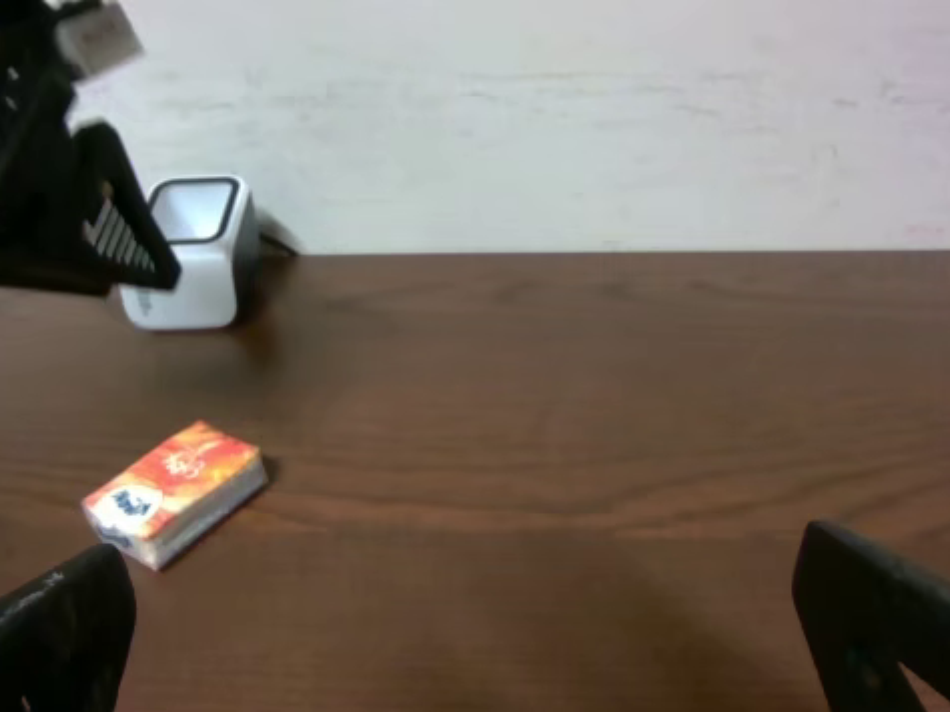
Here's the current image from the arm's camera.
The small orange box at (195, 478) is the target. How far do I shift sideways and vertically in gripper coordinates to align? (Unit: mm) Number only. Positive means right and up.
-125, -113
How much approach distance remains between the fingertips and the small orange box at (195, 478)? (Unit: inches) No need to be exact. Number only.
7
